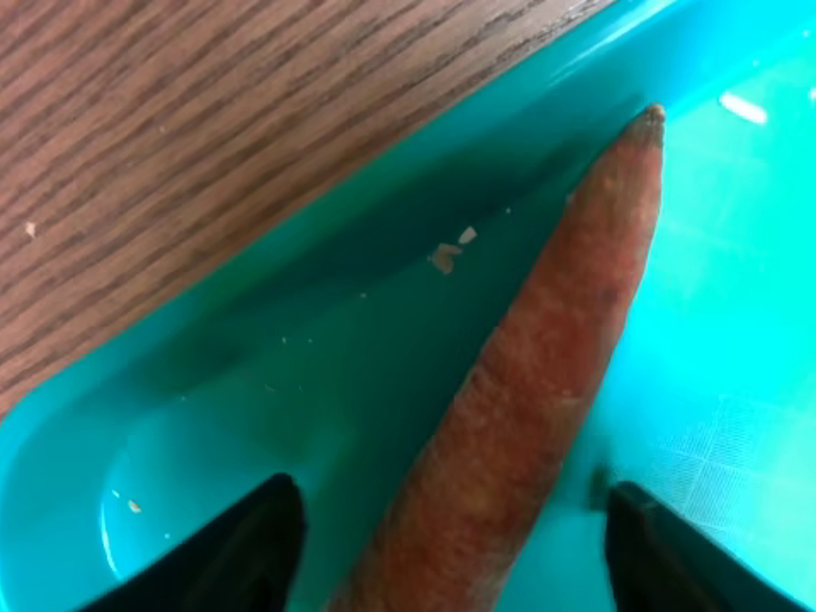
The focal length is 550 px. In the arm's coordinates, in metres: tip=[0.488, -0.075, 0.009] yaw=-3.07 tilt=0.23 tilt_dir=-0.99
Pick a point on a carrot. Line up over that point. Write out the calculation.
Carrot: at (451, 534)
Going straight down, the gripper lands at: (449, 503)
Offset right in the image ≈ 0.002 m
Offset up in the image ≈ 0.002 m
Image right, in the arm's axes = (cos(yaw), sin(yaw)) = (cos(-3.07), sin(-3.07)) = (-0.997, -0.072)
Image up, in the arm's axes = (-sin(yaw), cos(yaw)) = (0.072, -0.997)
Move = offset right × image right + offset up × image up = 0.002 × (-0.997, -0.072) + 0.002 × (0.072, -0.997) = (-0.002, -0.002) m
New position = tip + move = (0.488, -0.075) + (-0.002, -0.002) = (0.486, -0.077) m
Distance to move = √((-0.002)² + (-0.002)²) = 0.003 m
Lined up to begin with (within 0.02 m)? 0.003 < 0.02, so yes
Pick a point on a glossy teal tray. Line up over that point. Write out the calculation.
Glossy teal tray: at (796, 408)
Going straight down, the gripper lands at: (449, 503)
Offset right in the image ≈ 0.059 m
Offset up in the image ≈ 0.017 m
Image right, in the arm's axes = (cos(yaw), sin(yaw)) = (cos(-3.07), sin(-3.07)) = (-0.997, -0.072)
Image up, in the arm's axes = (-sin(yaw), cos(yaw)) = (0.072, -0.997)
Move = offset right × image right + offset up × image up = 0.059 × (-0.997, -0.072) + 0.017 × (0.072, -0.997) = (-0.058, -0.021) m
New position = tip + move = (0.488, -0.075) + (-0.058, -0.021) = (0.430, -0.096) m
Distance to move = √((-0.058)² + (-0.021)²) = 0.062 m
Lined up to begin with (within 0.02 m)? 0.062 ≥ 0.02, so no
